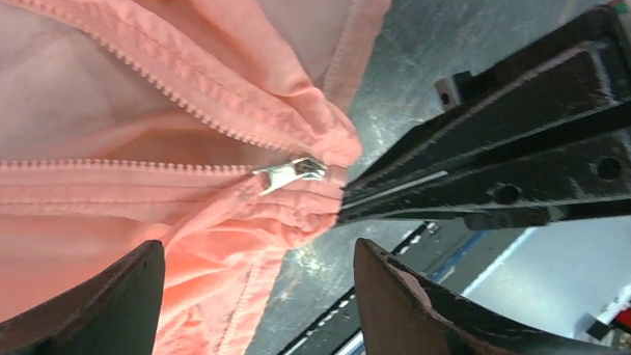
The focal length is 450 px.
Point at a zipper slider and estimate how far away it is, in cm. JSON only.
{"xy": [303, 168], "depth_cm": 18.3}
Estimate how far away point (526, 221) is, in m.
0.192
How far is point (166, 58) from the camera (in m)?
0.155
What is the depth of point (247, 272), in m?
0.258
